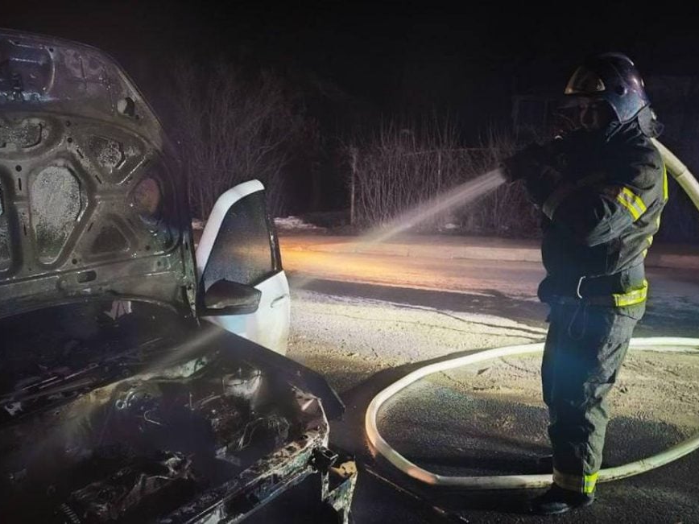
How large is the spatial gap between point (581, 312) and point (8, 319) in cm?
282

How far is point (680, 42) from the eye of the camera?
16555mm

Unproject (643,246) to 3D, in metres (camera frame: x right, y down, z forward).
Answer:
(1.58, -0.08, 3.00)

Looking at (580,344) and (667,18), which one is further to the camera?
(667,18)

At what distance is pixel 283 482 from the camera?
2037 millimetres

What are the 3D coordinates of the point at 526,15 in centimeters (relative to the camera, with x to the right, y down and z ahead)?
(628, -877, 1978)

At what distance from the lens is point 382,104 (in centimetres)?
2001

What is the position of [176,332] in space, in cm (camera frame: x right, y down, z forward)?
(-85, 35, 271)

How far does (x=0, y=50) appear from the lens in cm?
216

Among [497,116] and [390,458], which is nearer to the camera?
[390,458]

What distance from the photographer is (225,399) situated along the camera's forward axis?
2434 millimetres

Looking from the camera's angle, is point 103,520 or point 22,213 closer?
point 103,520

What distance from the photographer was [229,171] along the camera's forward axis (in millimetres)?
15201

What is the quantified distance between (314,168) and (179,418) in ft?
50.5

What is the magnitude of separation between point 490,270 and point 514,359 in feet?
13.5

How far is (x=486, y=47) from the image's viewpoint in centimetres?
1983

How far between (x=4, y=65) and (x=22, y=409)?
4.37 ft

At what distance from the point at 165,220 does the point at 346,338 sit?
3.34m

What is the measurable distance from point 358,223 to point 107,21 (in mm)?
13058

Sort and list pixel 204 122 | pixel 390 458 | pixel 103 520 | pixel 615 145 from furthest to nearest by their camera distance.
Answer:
pixel 204 122 > pixel 390 458 > pixel 615 145 > pixel 103 520

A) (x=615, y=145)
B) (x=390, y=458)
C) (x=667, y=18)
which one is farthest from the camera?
(x=667, y=18)

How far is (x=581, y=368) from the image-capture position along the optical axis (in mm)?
3043

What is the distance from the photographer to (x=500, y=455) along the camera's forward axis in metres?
3.83
